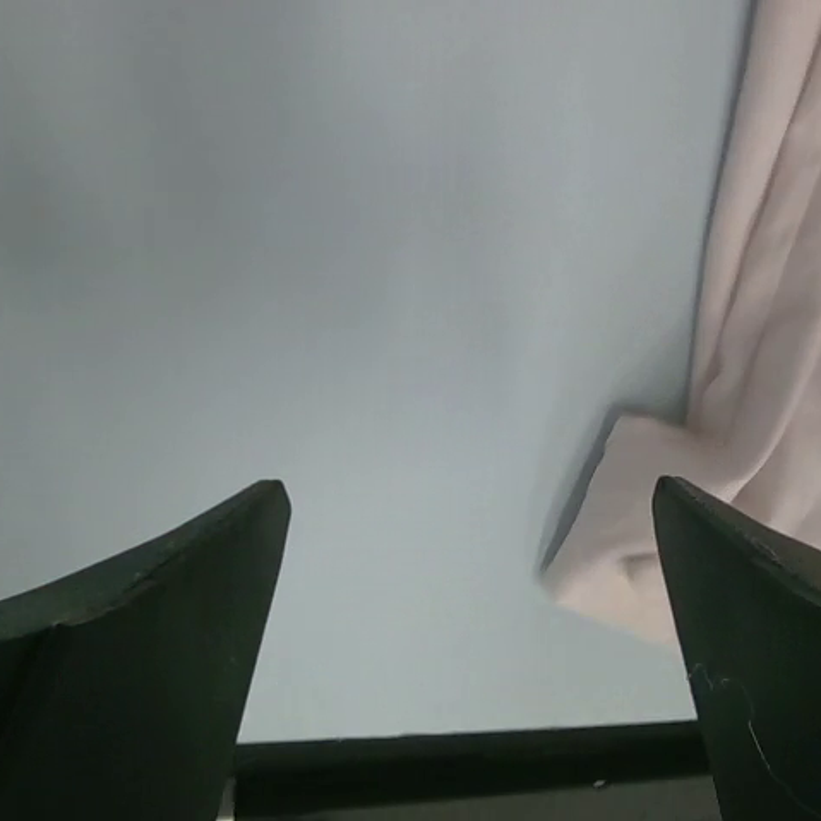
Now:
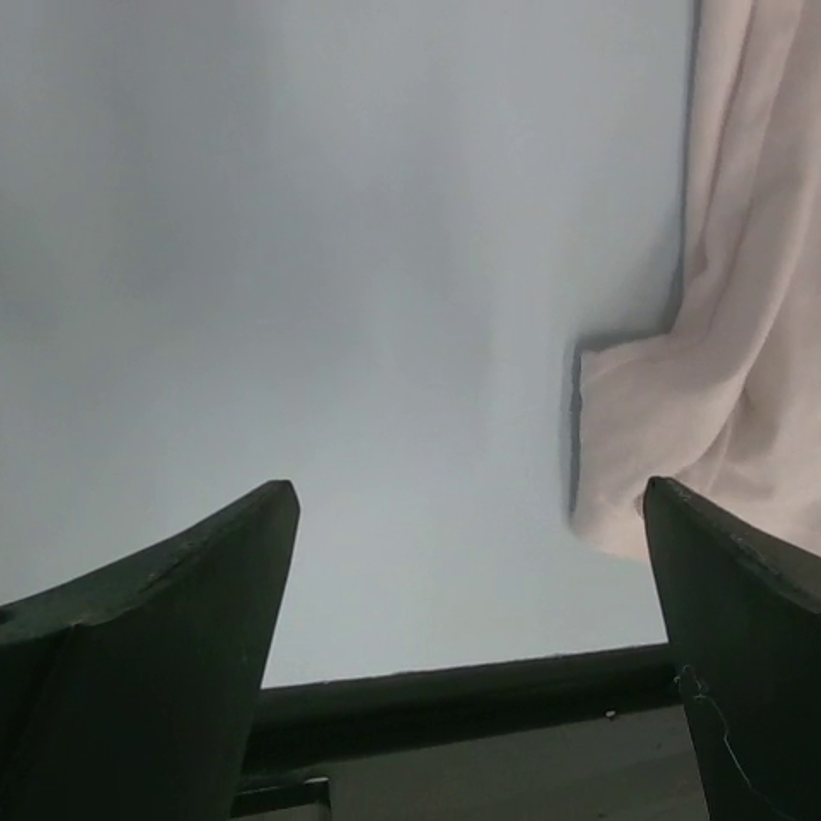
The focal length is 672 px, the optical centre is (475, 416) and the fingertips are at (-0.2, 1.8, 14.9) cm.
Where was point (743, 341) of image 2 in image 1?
[754, 451]
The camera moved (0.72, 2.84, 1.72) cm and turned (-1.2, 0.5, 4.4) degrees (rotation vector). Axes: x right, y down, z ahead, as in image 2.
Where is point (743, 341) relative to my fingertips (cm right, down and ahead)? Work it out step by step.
In image 1: (754, 451)
Lens distortion: small
Without the rotation = (754, 451) rotated by (1.2, -0.5, -4.4) degrees = (748, 416)
Disparity in y = 416 - 341 = 75 px
Pixels from centre = 416 - 416 = 0 px
Depth = (focal length * move down - pixels from centre * move ahead) / disparity = (672 * 2.84 - 0 * 1.72) / 75 = (1908.48 - 0) / 75 = 1908.48 / 75 = 25.4 cm
Right of the camera = (x - centre x) * depth / focal length = (743 - 475) * 25.4 / 672 = 10.1 cm
Down from the camera = (y - centre y) * depth / focal length = (341 - 416) * 25.4 / 672 = -2.8 cm
From the fingertips = (right, down, depth) - fingertips = (10.1, -2.8, 25.4) - (-0.2, 1.8, 14.9) = (10.3, -4.6, 10.5) cm
If I closed now, would that point be between the fingertips? no
